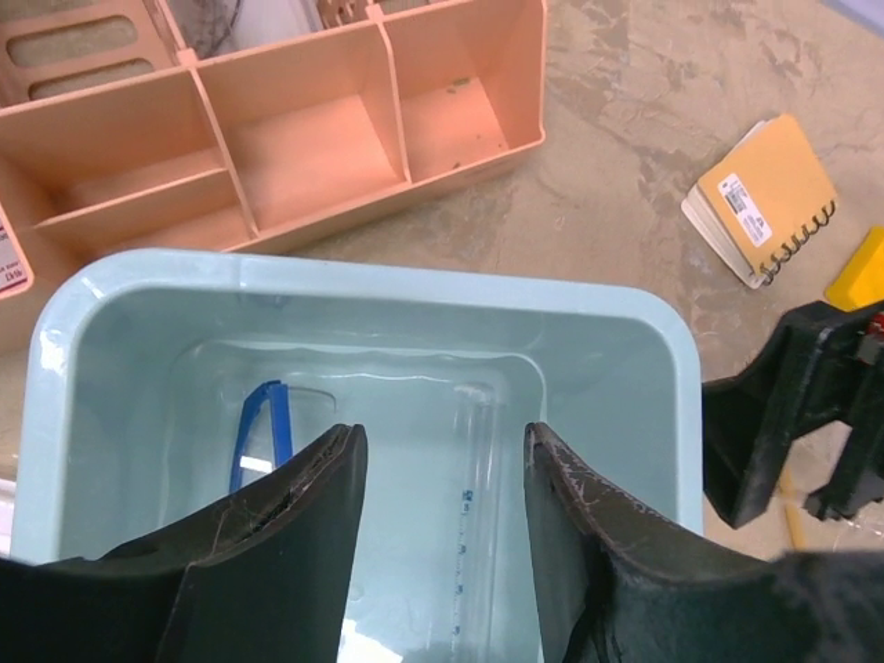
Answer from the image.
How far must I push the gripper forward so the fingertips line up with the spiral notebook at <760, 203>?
~10.2 inches

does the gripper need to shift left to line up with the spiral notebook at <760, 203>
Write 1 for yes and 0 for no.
0

